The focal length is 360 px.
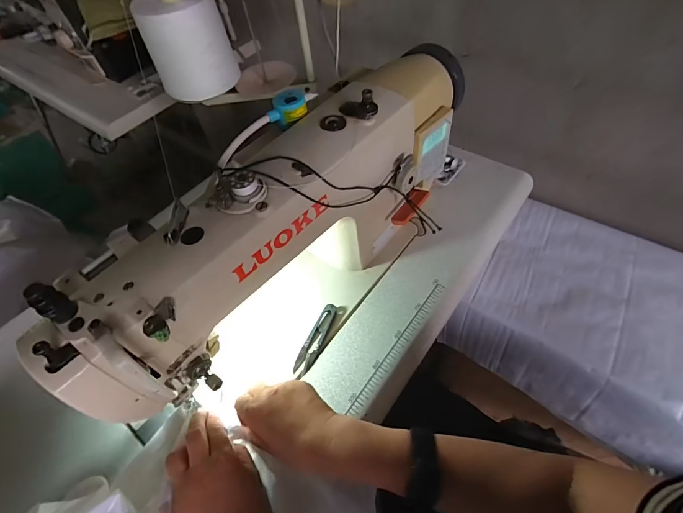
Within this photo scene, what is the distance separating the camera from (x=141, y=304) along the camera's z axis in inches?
11.15

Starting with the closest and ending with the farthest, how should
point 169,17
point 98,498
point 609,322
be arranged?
point 98,498
point 169,17
point 609,322

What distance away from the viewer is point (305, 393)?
385mm

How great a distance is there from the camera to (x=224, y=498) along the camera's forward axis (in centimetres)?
34.3

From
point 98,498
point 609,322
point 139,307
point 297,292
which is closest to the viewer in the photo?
point 139,307

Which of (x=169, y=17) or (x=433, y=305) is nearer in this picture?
(x=433, y=305)

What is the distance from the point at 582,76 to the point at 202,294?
0.87m

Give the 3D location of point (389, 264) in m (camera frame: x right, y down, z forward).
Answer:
(0.075, 0.012, 0.553)

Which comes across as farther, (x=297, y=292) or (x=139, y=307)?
(x=297, y=292)

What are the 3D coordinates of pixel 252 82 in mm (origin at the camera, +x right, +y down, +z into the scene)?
(-193, -376, 768)

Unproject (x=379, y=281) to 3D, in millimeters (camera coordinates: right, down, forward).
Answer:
(58, 38, 536)

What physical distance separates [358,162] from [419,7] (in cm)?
63.1

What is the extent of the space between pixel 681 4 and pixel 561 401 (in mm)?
748

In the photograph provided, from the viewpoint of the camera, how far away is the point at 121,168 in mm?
1980

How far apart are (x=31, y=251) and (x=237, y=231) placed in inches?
43.24

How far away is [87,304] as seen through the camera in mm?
285

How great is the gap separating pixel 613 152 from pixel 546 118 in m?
0.17

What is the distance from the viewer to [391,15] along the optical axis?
0.84m

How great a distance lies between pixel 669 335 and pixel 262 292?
2.422ft

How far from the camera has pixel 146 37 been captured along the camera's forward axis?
642 millimetres

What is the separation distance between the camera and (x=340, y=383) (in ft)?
1.48

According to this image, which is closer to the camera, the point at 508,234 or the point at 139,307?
the point at 139,307

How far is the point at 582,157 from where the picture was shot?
2.752 ft
